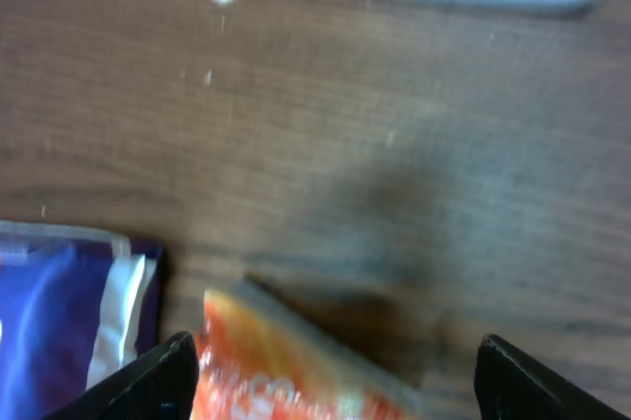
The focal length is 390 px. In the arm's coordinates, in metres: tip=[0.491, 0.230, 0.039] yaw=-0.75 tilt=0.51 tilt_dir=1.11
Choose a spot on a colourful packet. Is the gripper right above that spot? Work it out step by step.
Colourful packet: at (285, 381)
Where the gripper would land: (352, 319)
Offset right in the picture ≈ -0.016 m
Offset up in the picture ≈ -0.014 m
Picture right, in the arm's axes = (cos(yaw), sin(yaw)) = (cos(-0.75), sin(-0.75)) = (0.732, -0.682)
Picture up, in the arm's axes = (-sin(yaw), cos(yaw)) = (0.682, 0.732)
Move = offset right × picture right + offset up × picture up = -0.016 × (0.732, -0.682) + (-0.014) × (0.682, 0.732) = (-0.021, 0.001) m
Target = tip + move = (0.491, 0.230) + (-0.021, 0.001) = (0.470, 0.231) m
Length of the move = √((-0.021)² + 0.001²) = 0.021 m
Lined up (within 0.02 m)? 0.021 ≥ 0.02, so no
